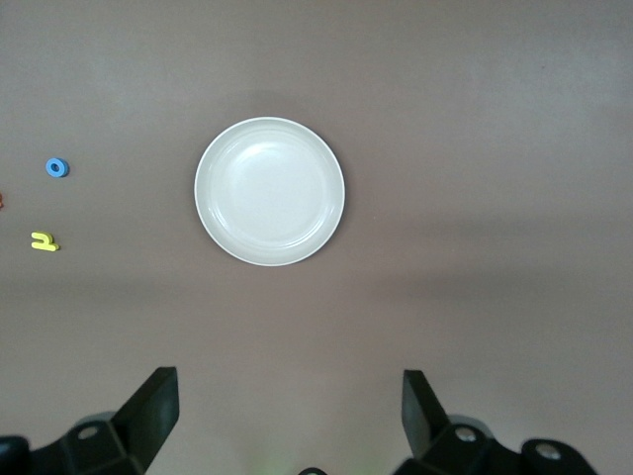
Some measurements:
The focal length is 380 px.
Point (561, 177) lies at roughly 53 cm from the camera.
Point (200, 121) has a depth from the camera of 51 cm.
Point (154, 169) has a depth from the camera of 52 cm.
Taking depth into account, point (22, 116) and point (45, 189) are 10 cm apart.
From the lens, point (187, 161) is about 52 cm away.
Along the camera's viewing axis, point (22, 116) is 51 cm out.
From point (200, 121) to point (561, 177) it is 50 cm.
